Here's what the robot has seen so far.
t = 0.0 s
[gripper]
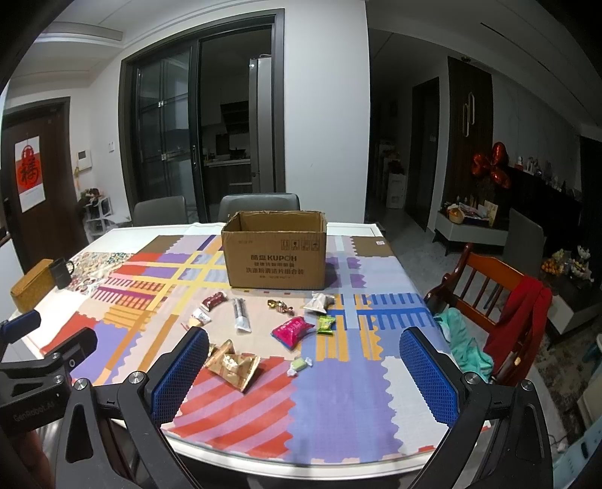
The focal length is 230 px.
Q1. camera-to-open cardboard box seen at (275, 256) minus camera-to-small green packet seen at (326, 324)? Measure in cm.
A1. around 7.2 cm

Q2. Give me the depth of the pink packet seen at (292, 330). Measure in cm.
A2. around 40.6 cm

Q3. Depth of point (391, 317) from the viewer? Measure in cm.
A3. around 46.3 cm

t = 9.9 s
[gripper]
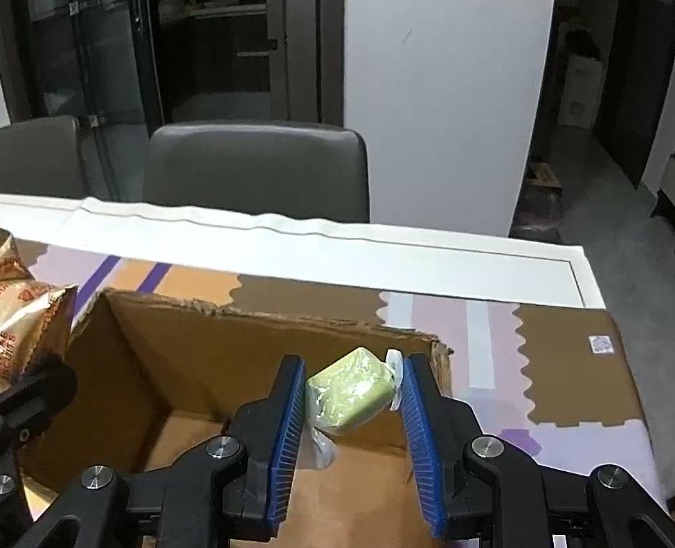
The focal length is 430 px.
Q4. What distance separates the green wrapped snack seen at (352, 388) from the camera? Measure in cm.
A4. around 12.0 cm

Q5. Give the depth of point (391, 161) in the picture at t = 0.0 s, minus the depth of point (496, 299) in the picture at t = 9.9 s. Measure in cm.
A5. 302.0 cm

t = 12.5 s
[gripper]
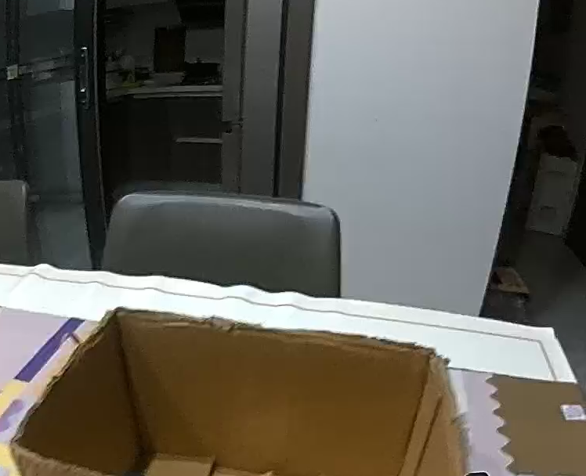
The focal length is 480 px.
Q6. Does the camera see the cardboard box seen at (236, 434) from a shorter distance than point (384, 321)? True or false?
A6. true

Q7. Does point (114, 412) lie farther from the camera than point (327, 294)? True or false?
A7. false

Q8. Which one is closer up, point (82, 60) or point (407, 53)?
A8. point (407, 53)

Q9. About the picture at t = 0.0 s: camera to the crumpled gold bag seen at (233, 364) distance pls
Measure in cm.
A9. around 32.7 cm

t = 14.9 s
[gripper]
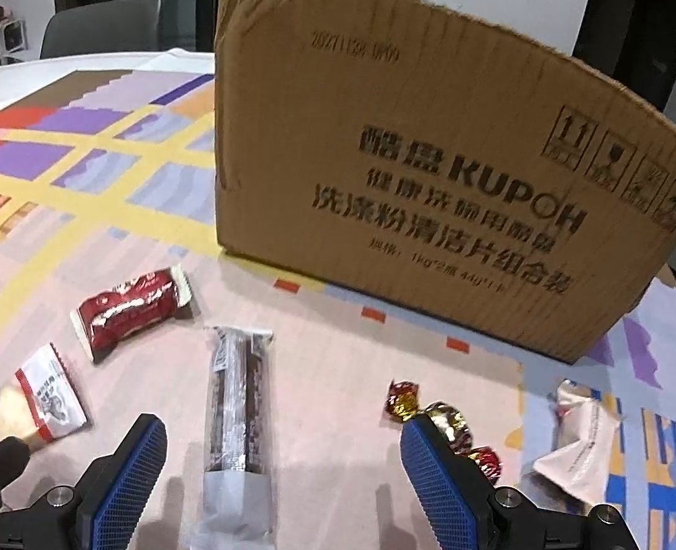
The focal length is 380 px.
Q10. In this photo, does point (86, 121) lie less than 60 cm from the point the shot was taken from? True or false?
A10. true

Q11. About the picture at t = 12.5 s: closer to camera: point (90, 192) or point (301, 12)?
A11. point (301, 12)

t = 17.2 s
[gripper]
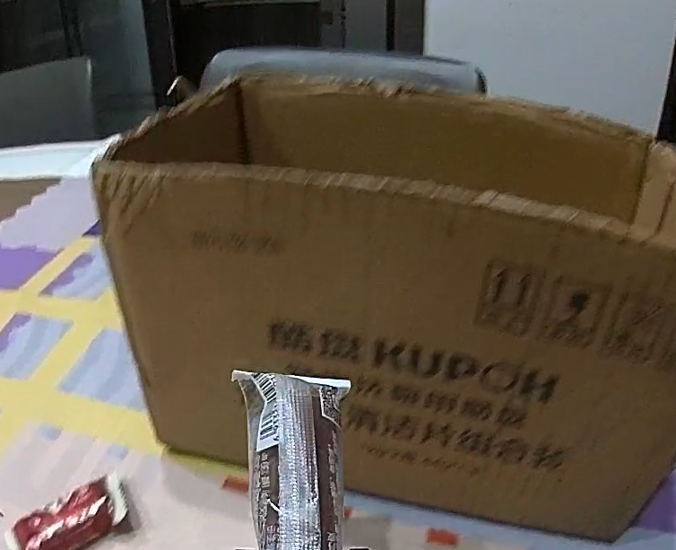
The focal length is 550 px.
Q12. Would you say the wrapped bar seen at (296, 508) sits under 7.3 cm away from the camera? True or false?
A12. false

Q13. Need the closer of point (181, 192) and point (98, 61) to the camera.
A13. point (181, 192)

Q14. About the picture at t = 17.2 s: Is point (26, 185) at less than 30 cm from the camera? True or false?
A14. false

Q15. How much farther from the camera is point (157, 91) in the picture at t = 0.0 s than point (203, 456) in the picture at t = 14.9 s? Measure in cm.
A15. 118.1 cm

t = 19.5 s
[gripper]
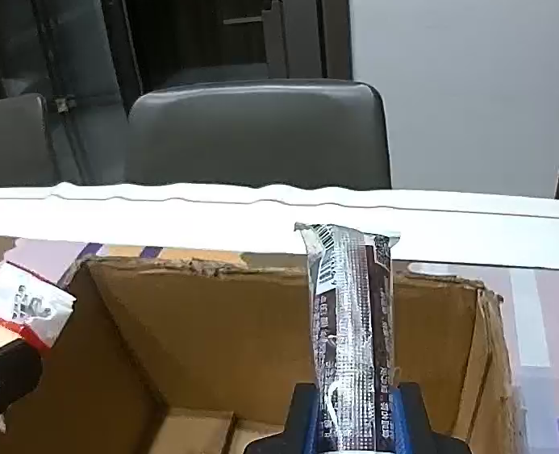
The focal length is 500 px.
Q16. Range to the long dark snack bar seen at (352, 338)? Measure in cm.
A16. around 11.4 cm

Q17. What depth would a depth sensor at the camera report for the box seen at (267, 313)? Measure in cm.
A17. around 26.8 cm

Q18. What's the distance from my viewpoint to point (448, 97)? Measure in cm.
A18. around 123.9 cm

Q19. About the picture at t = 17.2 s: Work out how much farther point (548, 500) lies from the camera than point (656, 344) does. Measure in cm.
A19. around 5.2 cm

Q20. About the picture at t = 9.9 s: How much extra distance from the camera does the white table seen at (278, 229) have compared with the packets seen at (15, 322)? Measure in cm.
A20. around 46.4 cm

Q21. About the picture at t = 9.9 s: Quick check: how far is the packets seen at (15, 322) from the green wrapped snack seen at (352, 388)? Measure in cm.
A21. around 12.1 cm

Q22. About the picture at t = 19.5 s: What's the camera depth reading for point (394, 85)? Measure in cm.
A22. around 126.6 cm

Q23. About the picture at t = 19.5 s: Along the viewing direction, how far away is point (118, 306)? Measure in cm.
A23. around 29.9 cm

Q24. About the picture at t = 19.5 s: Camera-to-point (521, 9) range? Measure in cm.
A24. around 104.0 cm

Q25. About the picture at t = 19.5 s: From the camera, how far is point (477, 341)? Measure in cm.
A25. around 22.6 cm

